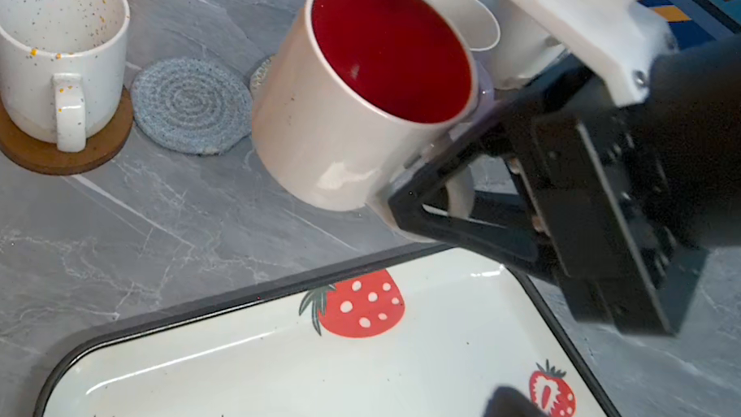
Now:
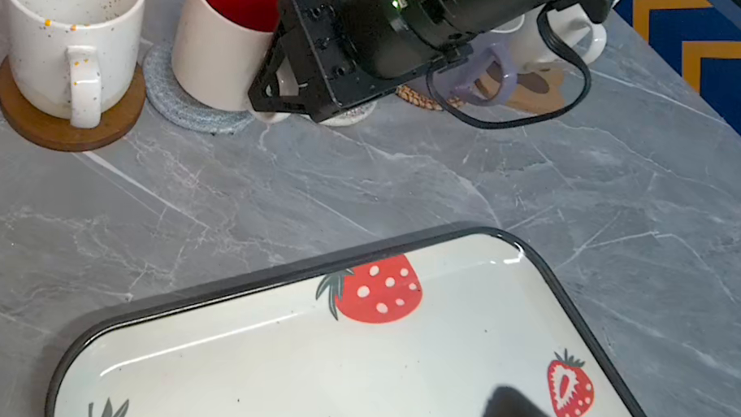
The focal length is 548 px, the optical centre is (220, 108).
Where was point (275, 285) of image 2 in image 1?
[258, 302]
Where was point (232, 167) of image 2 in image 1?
[218, 187]
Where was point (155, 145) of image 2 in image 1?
[142, 168]
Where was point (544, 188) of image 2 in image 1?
hidden
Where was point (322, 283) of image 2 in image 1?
[306, 298]
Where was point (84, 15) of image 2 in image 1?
[72, 43]
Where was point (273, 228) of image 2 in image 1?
[258, 246]
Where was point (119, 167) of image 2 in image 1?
[107, 190]
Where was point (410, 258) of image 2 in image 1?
[392, 273]
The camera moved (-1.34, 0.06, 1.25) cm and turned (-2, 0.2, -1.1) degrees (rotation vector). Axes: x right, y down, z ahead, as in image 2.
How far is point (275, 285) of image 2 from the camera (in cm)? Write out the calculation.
Same point in image 1: (258, 302)
Lens distortion: small, but non-square pixels can throw off triangulation
Depth ≈ 34.8 cm
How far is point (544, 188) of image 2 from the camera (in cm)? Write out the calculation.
Same point in image 1: hidden, so can't triangulate
Depth ≈ 47.4 cm
